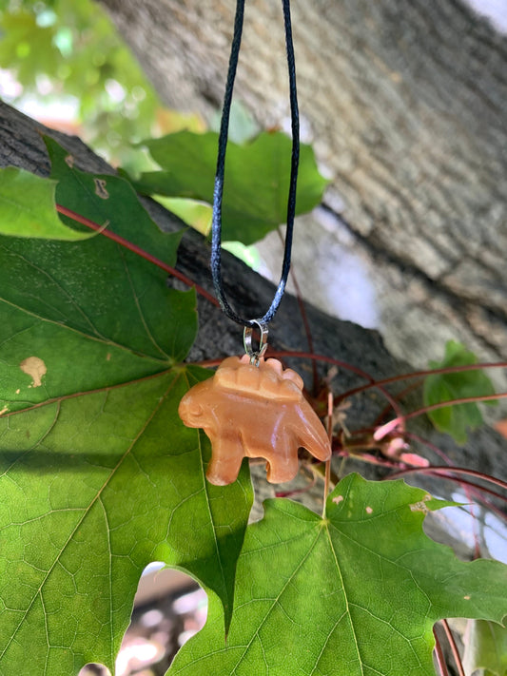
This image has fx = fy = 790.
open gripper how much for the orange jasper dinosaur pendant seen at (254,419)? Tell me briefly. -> Close to 3.1 cm.
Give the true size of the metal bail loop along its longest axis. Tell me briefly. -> Probably 1.0 cm.
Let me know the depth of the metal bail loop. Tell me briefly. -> Looks like 18.1 cm.
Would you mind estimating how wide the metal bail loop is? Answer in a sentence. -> I'd say 0.5 cm.
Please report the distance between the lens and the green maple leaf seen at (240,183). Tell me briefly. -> 23.1 cm from the camera.
